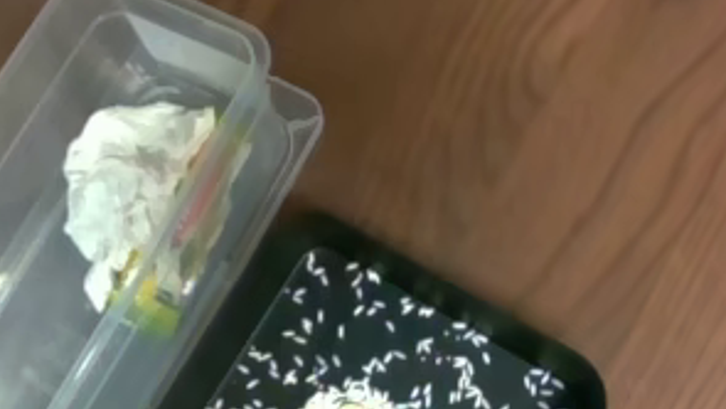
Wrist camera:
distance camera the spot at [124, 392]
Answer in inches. 16.6
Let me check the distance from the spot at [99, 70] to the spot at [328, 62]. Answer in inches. 5.4
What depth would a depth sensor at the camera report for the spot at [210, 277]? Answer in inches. 17.4
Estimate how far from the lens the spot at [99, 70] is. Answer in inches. 18.1
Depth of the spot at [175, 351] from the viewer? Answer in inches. 17.4
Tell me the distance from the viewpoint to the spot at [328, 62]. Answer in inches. 19.6
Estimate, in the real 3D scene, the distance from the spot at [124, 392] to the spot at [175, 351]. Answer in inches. 1.5
